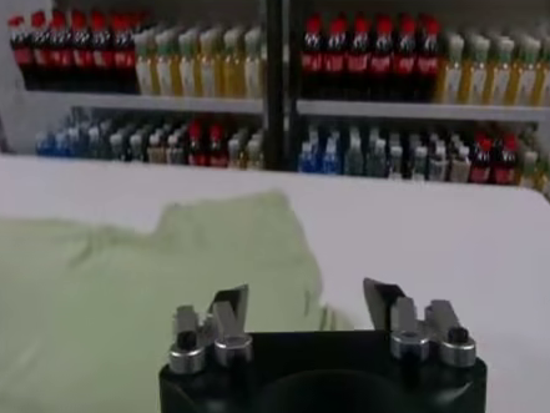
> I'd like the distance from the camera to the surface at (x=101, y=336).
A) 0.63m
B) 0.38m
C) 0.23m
B
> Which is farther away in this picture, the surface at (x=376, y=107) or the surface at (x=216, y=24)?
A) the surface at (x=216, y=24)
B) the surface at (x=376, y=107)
A
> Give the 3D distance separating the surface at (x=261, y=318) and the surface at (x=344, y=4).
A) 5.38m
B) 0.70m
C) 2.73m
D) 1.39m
D
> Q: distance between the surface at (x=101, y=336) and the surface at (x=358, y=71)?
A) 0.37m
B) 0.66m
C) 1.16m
C
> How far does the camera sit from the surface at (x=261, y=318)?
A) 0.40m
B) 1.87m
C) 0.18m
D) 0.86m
A
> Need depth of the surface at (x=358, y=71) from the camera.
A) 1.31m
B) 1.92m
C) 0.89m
A
